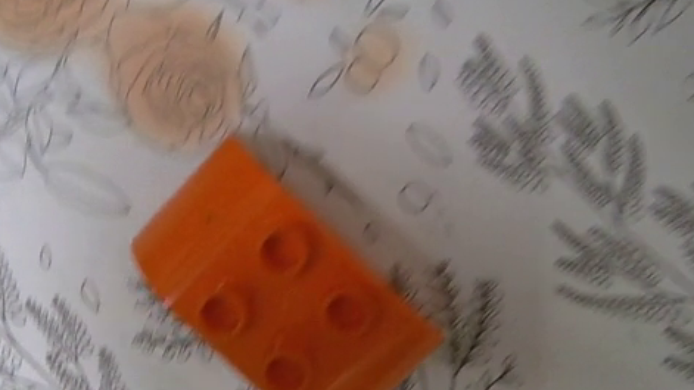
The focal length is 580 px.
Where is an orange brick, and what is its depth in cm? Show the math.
Position in the image: (285, 306)
Edge pixels: (223, 356), (338, 236)
Size in pixels = sqrt((338 - 223)^2 + (356 - 236)^2) = 166 px
Actual size: about 3.2 cm
Depth = focal length * actual size / size in pixels = 580 * 3.2 / 166 = 11.2 cm
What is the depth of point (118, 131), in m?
0.12
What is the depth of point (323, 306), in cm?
10.9
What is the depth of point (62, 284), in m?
0.13
